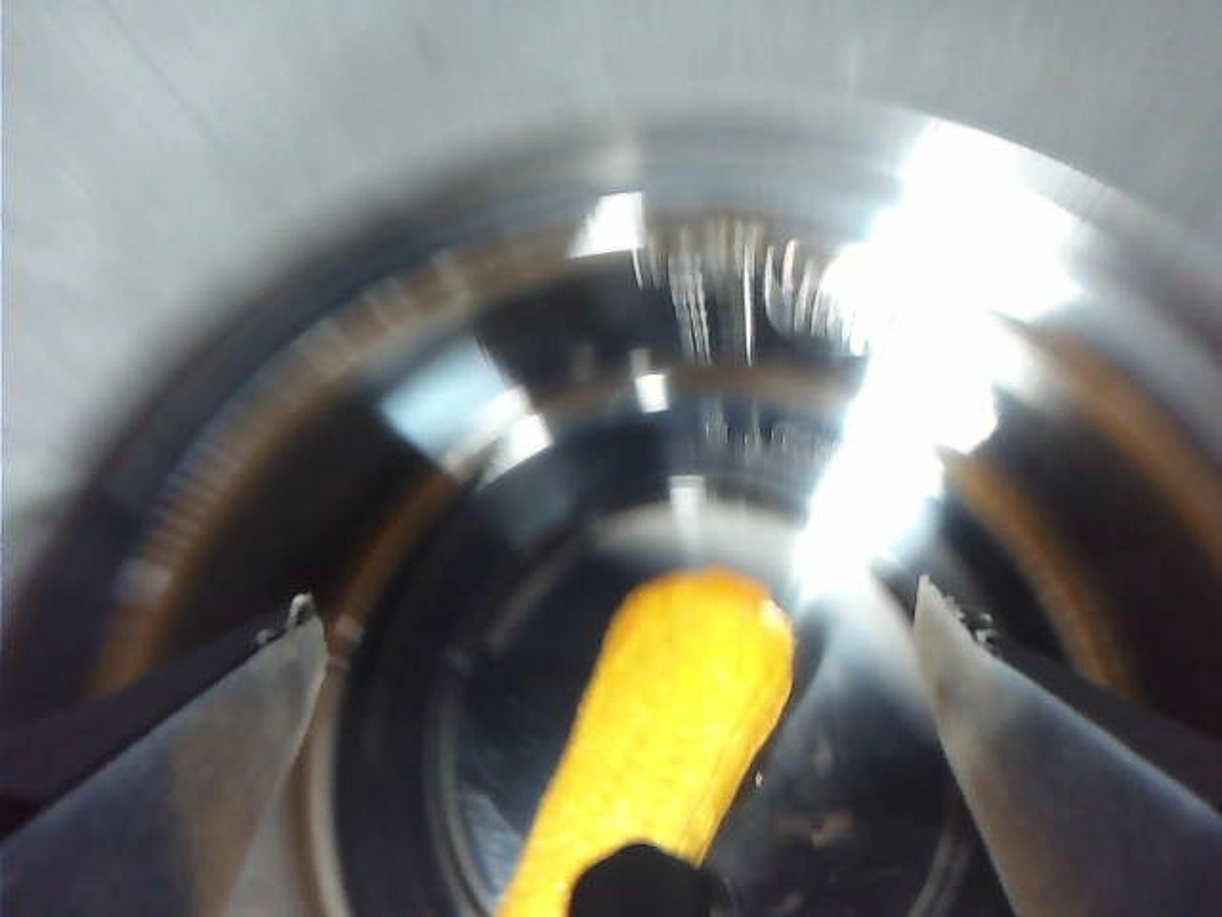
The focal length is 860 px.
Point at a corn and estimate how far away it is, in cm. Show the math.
Location: (684, 696)
Opposite edges: (573, 727), (735, 790)
Size in the image = sqrt((735 - 573)**2 + (790 - 727)**2) = 174 px
Actual size ~ 3.6 cm
Distance from the camera = focal length * actual size / size in the image = 860 * 3.6 / 174 = 17.8 cm
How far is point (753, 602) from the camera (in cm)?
18.5
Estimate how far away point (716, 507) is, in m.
0.247
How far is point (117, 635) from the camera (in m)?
0.170
